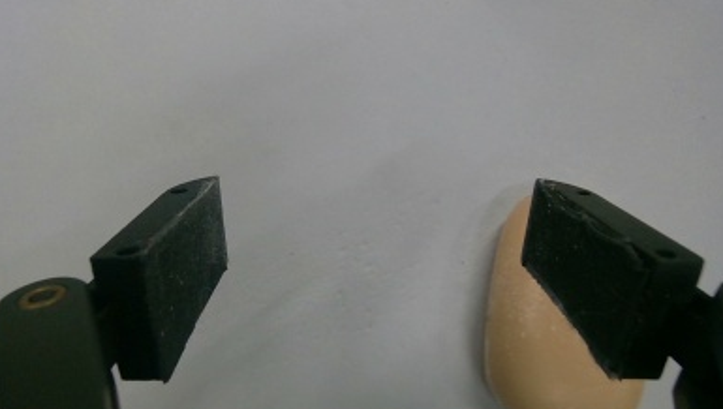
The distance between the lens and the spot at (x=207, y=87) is 18.9 cm.
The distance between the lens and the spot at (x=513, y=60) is 21.5 cm.
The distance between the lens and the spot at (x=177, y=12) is 20.3 cm.
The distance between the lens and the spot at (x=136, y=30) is 19.6 cm.
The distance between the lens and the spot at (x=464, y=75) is 20.8 cm.
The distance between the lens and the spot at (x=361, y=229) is 17.2 cm.
